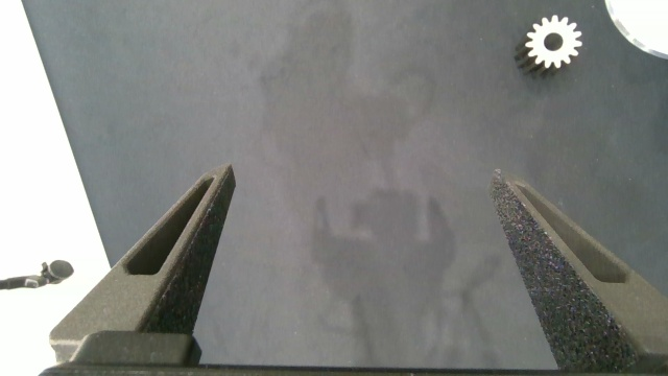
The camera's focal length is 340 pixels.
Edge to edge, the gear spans 3.9 cm.
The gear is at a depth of 28.2 cm.
